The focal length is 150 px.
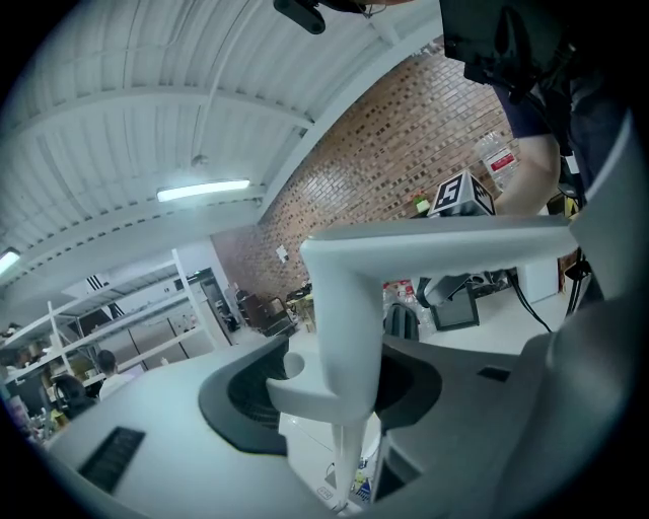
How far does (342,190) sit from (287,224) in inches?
48.95

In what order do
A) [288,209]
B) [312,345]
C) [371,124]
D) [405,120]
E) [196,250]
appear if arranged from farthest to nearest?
1. [196,250]
2. [288,209]
3. [312,345]
4. [371,124]
5. [405,120]

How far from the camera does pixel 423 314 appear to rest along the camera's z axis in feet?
3.92

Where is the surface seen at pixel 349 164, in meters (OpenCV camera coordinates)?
(0.345, -1.026, 1.621)

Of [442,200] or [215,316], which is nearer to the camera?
[442,200]

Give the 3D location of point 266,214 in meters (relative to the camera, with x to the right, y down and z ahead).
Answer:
(-1.101, -0.797, 3.023)

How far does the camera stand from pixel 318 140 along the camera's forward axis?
1757 millimetres

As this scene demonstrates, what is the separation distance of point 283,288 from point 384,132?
131.76 inches

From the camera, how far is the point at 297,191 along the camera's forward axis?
2.27 metres

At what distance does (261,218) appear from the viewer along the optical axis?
318.4 centimetres

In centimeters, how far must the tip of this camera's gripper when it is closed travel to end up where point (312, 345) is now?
239.0

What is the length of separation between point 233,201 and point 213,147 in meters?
1.40

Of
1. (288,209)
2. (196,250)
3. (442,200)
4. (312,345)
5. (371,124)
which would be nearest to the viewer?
(442,200)

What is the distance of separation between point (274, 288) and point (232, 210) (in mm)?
2077

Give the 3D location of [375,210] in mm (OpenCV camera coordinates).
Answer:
(619, -472, 1606)

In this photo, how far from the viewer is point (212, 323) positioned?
99.84 inches

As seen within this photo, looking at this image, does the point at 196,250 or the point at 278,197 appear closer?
the point at 278,197

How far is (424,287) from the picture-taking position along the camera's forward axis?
0.14 metres

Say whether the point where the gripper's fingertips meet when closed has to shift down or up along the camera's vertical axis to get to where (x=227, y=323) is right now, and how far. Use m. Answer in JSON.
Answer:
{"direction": "down", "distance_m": 2.861}

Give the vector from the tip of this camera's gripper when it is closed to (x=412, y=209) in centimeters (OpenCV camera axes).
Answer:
(90.9, -48.7, 124.6)

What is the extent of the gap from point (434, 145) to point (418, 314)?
156.3 cm

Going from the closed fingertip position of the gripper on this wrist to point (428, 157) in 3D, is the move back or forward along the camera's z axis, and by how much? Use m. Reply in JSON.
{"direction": "forward", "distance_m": 0.988}

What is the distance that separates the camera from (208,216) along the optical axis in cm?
241.1

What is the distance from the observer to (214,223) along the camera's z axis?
2.48m

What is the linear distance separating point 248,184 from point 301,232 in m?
1.41

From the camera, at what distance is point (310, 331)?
8.446ft

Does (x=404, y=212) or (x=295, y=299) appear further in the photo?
(x=295, y=299)
